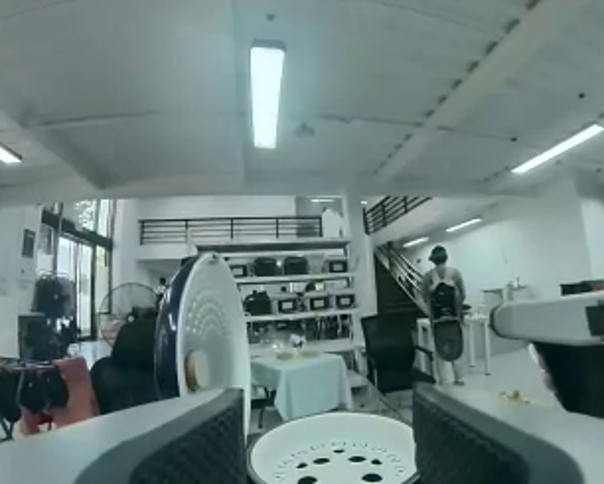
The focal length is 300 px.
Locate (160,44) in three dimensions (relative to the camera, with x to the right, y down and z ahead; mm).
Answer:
(-964, -1313, 1713)

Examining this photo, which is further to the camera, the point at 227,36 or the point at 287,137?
the point at 287,137

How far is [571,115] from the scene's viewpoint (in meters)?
2.38

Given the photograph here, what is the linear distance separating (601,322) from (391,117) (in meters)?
3.04

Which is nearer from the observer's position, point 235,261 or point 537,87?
point 537,87

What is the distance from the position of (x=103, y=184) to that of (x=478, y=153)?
4.89 metres

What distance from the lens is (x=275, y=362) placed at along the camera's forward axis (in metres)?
2.43

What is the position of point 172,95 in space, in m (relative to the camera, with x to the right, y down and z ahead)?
(-1.078, -1.198, 2.250)

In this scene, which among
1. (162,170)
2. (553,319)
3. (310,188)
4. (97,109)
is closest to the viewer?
(553,319)

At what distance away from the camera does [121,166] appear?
330.7 centimetres

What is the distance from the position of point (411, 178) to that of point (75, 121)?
418.1 cm

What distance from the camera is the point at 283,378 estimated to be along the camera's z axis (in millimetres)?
2120

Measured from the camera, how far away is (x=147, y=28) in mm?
1568

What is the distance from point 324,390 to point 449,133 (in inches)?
115.06

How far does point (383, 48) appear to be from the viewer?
6.142ft

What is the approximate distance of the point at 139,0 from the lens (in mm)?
1357

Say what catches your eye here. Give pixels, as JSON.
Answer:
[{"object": "lid", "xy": [208, 326]}]

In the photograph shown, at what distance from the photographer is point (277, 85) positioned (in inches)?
70.07
